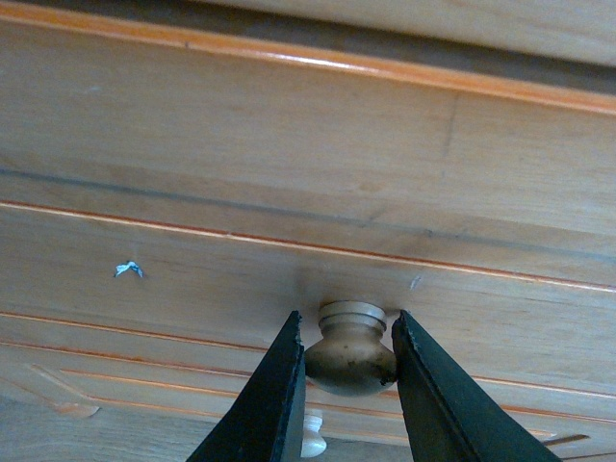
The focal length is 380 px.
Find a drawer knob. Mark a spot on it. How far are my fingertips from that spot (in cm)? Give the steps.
Where the fingertips would meet: at (339, 321), depth ≈ 10.0 cm
Drawer knob: at (348, 353), depth ≈ 8.5 cm
Forward = object depth - fingertip depth = 8.5 - 10.0 = -1.5 cm
Right of the fingertips ≈ 0.1 cm
Down from the fingertips ≈ 0.4 cm
Straight-line distance = √(forward² + right² + down²) = √((-1.5)² + 0.1² + 0.4²) = 1.6 cm
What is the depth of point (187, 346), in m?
0.135
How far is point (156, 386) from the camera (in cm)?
19.6
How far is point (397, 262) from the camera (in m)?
0.077
